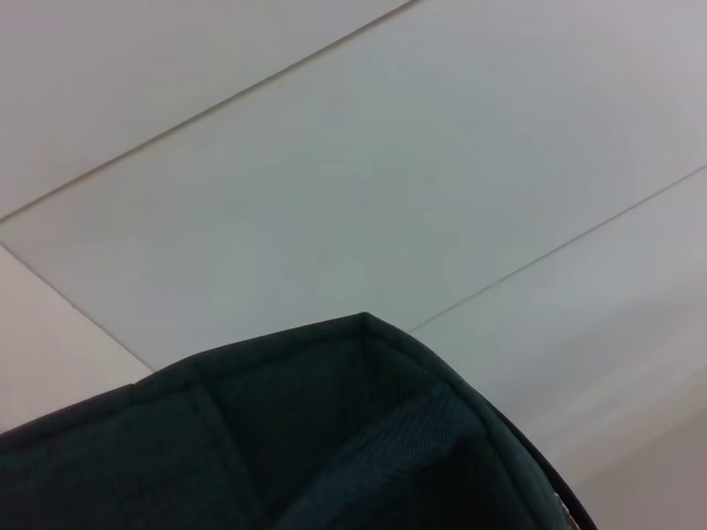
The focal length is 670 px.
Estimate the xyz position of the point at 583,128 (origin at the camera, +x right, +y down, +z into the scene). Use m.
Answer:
(0.205, -0.121, 0.586)

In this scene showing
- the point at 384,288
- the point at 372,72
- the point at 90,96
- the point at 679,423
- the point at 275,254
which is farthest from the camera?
the point at 679,423

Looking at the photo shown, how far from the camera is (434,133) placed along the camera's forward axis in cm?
50.9

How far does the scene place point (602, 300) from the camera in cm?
87.4

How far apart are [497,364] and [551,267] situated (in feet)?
0.62

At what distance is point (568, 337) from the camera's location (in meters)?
0.92

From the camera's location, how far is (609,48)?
52.3cm

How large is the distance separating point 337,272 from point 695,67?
0.36 metres

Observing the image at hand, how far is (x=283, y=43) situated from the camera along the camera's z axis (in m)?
0.40

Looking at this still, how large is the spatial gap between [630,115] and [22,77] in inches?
19.21

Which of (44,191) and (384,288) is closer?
(44,191)

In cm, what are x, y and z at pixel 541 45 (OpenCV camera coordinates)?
(14.1, -16.1, 49.1)

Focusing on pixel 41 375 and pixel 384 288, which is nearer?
pixel 41 375

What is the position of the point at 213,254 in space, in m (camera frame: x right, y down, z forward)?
(-0.100, -0.010, 0.506)

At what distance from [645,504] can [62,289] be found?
155.6cm

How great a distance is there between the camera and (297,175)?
0.48 meters

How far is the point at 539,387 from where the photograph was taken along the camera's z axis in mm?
1009

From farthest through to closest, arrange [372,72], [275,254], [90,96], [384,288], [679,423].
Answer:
[679,423], [384,288], [275,254], [372,72], [90,96]

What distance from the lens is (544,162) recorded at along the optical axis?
1.961 ft

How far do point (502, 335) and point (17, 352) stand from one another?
58.4 cm

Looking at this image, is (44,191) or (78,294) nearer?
(44,191)

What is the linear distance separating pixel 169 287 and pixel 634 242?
1.791 feet

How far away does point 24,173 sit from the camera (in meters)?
0.39
